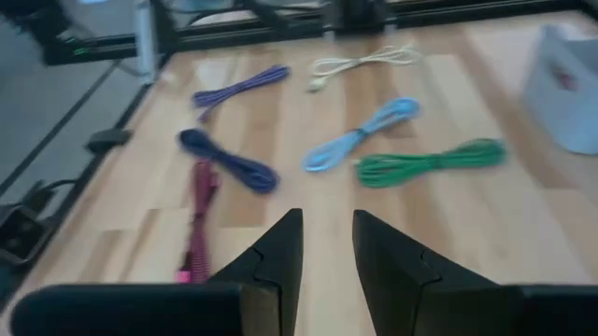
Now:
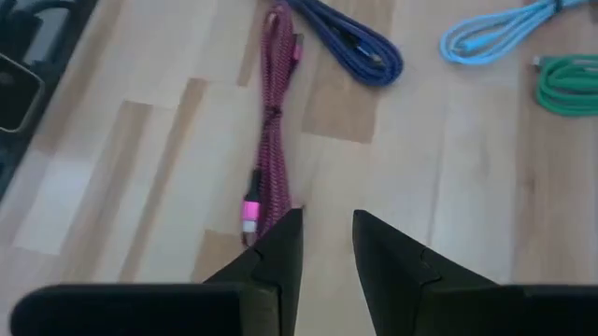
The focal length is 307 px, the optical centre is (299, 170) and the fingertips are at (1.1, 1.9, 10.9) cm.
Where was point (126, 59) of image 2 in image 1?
[107, 206]
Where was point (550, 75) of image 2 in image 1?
[362, 167]
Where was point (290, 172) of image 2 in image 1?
[211, 253]
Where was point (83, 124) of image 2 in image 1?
[73, 249]
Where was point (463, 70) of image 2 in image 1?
[316, 175]
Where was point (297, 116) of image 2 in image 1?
[217, 219]
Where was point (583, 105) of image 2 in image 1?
[385, 179]
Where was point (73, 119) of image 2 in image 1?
[66, 246]
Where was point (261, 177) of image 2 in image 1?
[191, 256]
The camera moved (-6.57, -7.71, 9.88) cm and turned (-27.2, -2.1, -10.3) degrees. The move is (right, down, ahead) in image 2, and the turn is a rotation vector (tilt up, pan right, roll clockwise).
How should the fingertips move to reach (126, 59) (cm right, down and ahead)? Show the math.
Match in image 1: (107, 206)
Lens distortion: small
With the camera's turn undone = (107, 206) rotated by (27.2, 2.1, 10.3) degrees = (117, 19)
Shift in y = 19 - 59 = -40 px
Pixels from centre = 19 - 170 = -151 px
Depth = (focal length * move down - pixels from centre * move ahead) / shift = (307 * (-7.71) - (-151) * 9.88) / (-40) = (-2366.97 - (-1491.88)) / (-40) = -875.09 / (-40) = 21.9 cm
Right of the camera = (x - centre x) * depth / focal length = (126 - 299) * 21.9 / 307 = -12.3 cm
Down from the camera = (y - centre y) * depth / focal length = (59 - 170) * 21.9 / 307 = -7.9 cm
Offset = (right, down, depth) - fingertips = (-12.3, -7.9, 21.9) - (1.1, 1.9, 10.9) = (-13.4, -9.8, 11.0) cm
Between the fingers? no
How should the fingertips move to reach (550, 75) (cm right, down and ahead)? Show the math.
Match in image 1: (362, 167)
Lens distortion: small
With the camera's turn undone = (362, 167) rotated by (27.2, 2.1, 10.3) degrees = (396, 24)
Shift in x = 396 - 550 = -154 px
Pixels from centre = 396 - 299 = 97 px
Depth = (focal length * move right - pixels from centre * move ahead) / shift = (307 * (-6.57) - 97 * 9.88) / (-154) = (-2016.99 - 958.36) / (-154) = -2975.35 / (-154) = 19.3 cm
Right of the camera ≈ 16.0 cm
Down from the camera ≈ -6.1 cm
Offset = (right, down, depth) - fingertips = (16.0, -6.1, 19.3) - (1.1, 1.9, 10.9) = (14.9, -8.0, 8.4) cm
Between the fingers? no
